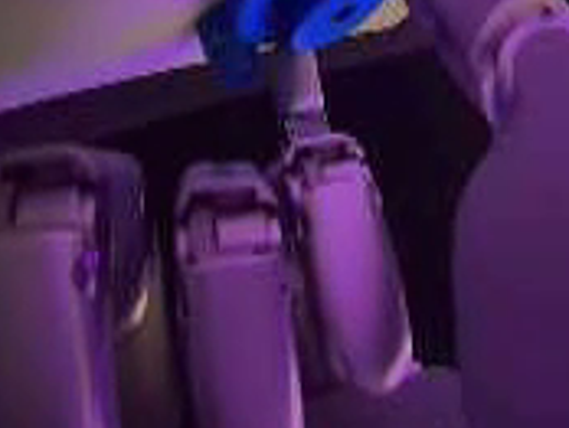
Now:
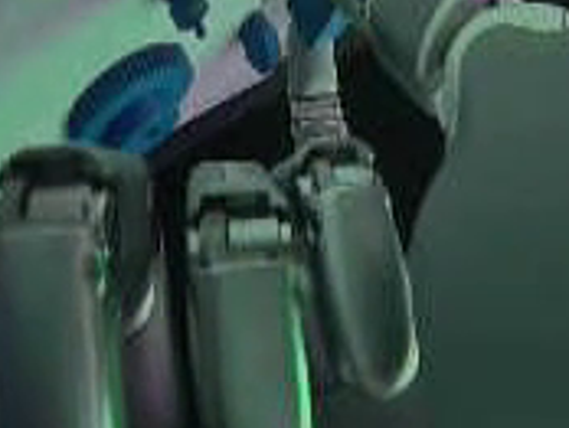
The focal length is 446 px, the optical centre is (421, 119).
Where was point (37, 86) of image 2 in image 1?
out of view
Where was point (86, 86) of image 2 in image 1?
out of view
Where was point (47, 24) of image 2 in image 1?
out of view
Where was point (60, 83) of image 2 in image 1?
out of view
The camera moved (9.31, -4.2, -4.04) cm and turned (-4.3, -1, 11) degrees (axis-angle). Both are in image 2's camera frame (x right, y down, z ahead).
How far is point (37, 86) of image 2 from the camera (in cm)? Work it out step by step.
In image 1: out of view, so can't triangulate
Depth ≈ 11.6 cm
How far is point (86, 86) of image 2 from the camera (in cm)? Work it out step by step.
In image 1: out of view, so can't triangulate
Depth ≈ 14.5 cm
